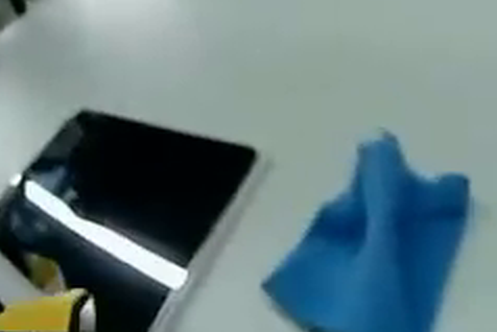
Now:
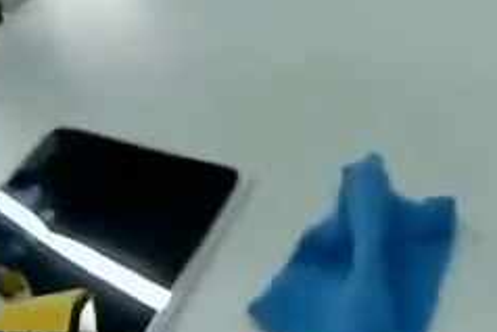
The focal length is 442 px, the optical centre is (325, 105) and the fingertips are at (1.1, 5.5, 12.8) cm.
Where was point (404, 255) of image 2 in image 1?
[415, 231]
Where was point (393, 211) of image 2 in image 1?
[407, 189]
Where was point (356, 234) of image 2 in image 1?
[369, 211]
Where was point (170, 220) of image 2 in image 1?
[188, 199]
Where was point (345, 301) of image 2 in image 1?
[357, 278]
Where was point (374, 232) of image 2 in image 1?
[387, 209]
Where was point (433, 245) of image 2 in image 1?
[445, 222]
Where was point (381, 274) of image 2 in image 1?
[392, 251]
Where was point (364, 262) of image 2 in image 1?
[376, 237]
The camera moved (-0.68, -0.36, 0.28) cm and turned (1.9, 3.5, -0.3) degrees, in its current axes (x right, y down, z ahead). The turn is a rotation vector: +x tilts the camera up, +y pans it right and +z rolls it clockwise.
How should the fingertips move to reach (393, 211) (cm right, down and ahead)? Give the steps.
Match in image 1: (407, 189)
Lens distortion: small
Without the rotation = (407, 189) rotated by (-1.9, -3.5, 0.3) degrees = (379, 204)
Disparity in x = 379 - 393 = -14 px
Pixels from centre = 379 - 325 = 54 px
Depth = (focal length * move right - pixels from centre * move ahead) / disparity = (442 * (-0.68) - 54 * 0.28) / (-14) = (-300.56 - 15.12) / (-14) = -315.68 / (-14) = 22.5 cm
Right of the camera ~ 3.6 cm
Down from the camera ~ 5.6 cm
From the fingertips = (right, down, depth) - fingertips = (3.6, 5.6, 22.5) - (1.1, 5.5, 12.8) = (2.5, 0.1, 9.7) cm
Is that point where the fingertips would close? no
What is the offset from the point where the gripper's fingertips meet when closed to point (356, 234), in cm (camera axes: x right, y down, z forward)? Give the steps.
Match in image 1: (369, 211)
Lens distortion: small
Without the rotation = (369, 211) rotated by (-1.9, -3.5, 0.3) degrees = (342, 226)
Disparity in x = 342 - 356 = -14 px
Pixels from centre = 342 - 325 = 17 px
Depth = (focal length * move right - pixels from centre * move ahead) / disparity = (442 * (-0.68) - 17 * 0.28) / (-14) = (-300.56 - 4.76) / (-14) = -305.32 / (-14) = 21.8 cm
Right of the camera ~ 1.5 cm
Down from the camera ~ 6.7 cm
From the fingertips = (right, down, depth) - fingertips = (1.5, 6.7, 21.8) - (1.1, 5.5, 12.8) = (0.4, 1.2, 9.0) cm
Is that point where the fingertips would close? no
